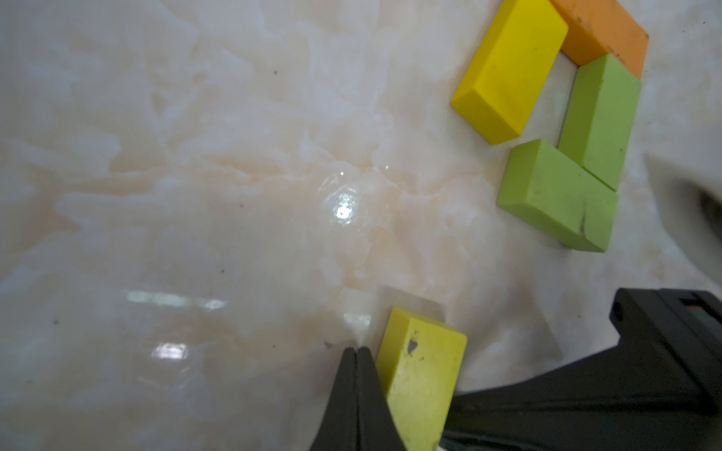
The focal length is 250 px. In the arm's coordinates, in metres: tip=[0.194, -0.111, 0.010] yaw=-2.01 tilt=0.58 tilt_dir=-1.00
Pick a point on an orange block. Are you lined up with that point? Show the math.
Orange block: at (605, 32)
Where the gripper would land: (355, 358)
Gap right in the picture ≈ 0.127 m
Gap up in the picture ≈ 0.139 m
Picture right, in the arm's axes = (cos(yaw), sin(yaw)) = (cos(-2.01), sin(-2.01)) = (-0.425, -0.905)
Picture up, in the arm's axes = (-sin(yaw), cos(yaw)) = (0.905, -0.425)
Move = gap right * picture right + gap up * picture up = 0.127 * (-0.425, -0.905) + 0.139 * (0.905, -0.425) = (0.072, -0.174) m
New position = tip + move = (0.194, -0.111) + (0.072, -0.174) = (0.266, -0.285) m
Distance to move = sqrt(0.072^2 + (-0.174)^2) = 0.188 m
Lined up (within 0.02 m)? 0.188 >= 0.02, so no
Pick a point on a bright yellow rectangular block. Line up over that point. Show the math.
Bright yellow rectangular block: at (502, 83)
Where the gripper would land: (355, 358)
Gap right in the picture ≈ 0.058 m
Gap up in the picture ≈ 0.102 m
Picture right, in the arm's axes = (cos(yaw), sin(yaw)) = (cos(-2.01), sin(-2.01)) = (-0.425, -0.905)
Picture up, in the arm's axes = (-sin(yaw), cos(yaw)) = (0.905, -0.425)
Move = gap right * picture right + gap up * picture up = 0.058 * (-0.425, -0.905) + 0.102 * (0.905, -0.425) = (0.068, -0.096) m
New position = tip + move = (0.194, -0.111) + (0.068, -0.096) = (0.262, -0.207) m
Distance to move = sqrt(0.068^2 + (-0.096)^2) = 0.118 m
Already lined up (within 0.02 m)? 0.118 >= 0.02, so no
